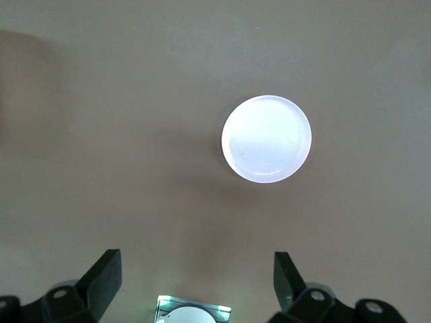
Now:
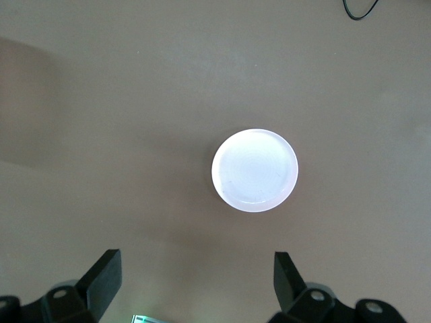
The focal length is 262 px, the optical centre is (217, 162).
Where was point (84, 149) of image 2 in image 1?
[92, 134]
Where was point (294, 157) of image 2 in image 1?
[306, 121]
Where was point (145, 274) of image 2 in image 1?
[166, 255]
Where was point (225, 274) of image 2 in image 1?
[245, 249]
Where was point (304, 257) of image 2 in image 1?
[324, 225]
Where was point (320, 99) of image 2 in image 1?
[329, 57]
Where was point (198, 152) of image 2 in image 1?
[206, 126]
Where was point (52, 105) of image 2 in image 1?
[55, 94]
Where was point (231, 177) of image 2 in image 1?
[242, 150]
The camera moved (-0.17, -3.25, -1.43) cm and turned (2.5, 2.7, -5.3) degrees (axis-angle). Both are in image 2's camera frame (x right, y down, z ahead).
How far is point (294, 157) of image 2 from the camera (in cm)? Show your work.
In image 1: (306, 121)
Lens distortion: small
Without the rotation = (306, 121) rotated by (-2.5, -2.7, 5.3) degrees = (295, 141)
Shift in y = 141 - 157 = -16 px
Pixels from centre = 141 - 162 = -21 px
Depth = (focal length * move down - pixels from centre * move ahead) / shift = (262 * (-3.25) - (-21) * (-1.43)) / (-16) = (-851.5 - 30.03) / (-16) = -881.53 / (-16) = 55.1 cm
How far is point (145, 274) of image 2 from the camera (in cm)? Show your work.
In image 1: (166, 255)
Lens distortion: small
Without the rotation = (166, 255) rotated by (-2.5, -2.7, 5.3) degrees = (143, 263)
Shift in y = 263 - 274 = -11 px
Pixels from centre = 263 - 162 = 101 px
Depth = (focal length * move down - pixels from centre * move ahead) / shift = (262 * (-3.25) - 101 * (-1.43)) / (-11) = (-851.5 - (-144.43)) / (-11) = -707.07 / (-11) = 64.3 cm
